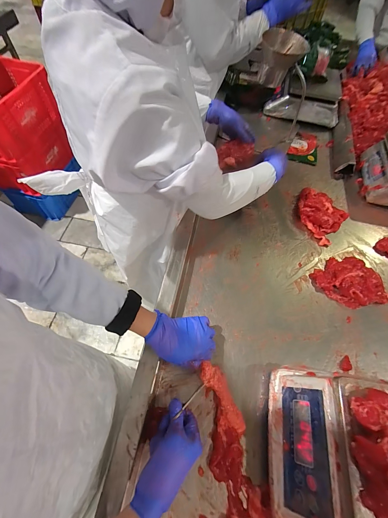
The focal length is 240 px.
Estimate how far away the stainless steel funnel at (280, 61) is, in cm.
72.0
